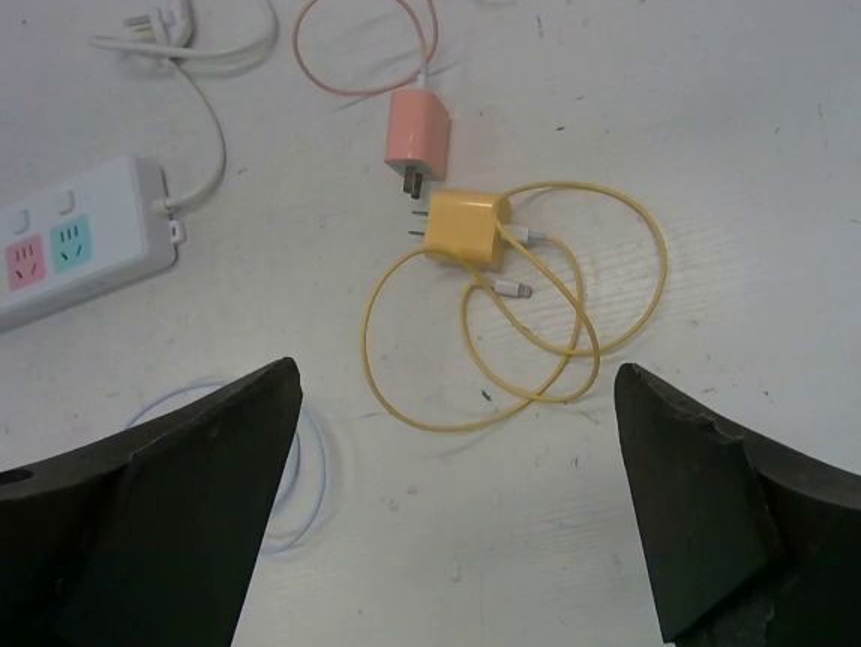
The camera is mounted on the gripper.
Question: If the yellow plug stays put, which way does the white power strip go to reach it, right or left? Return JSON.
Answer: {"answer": "right"}

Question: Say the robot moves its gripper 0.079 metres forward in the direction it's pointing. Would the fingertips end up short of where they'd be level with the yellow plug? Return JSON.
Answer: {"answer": true}

